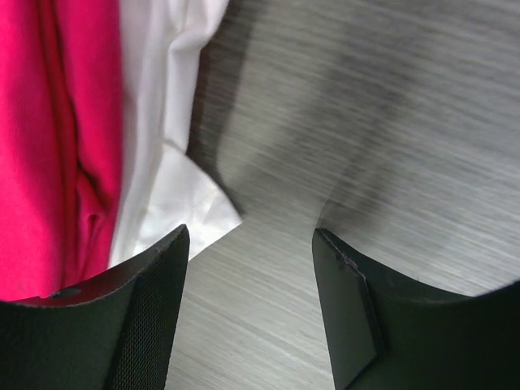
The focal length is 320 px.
How far must I translate sideways so my jaws align with the crimson t-shirt at (x=57, y=145)?
5.8 cm left.
Is it a move to the right to line the TCP up with the white t-shirt at (x=162, y=121)?
No.
Along the gripper's axis, how far is the white t-shirt at (x=162, y=121) ahead of the jaws?
1.8 cm.
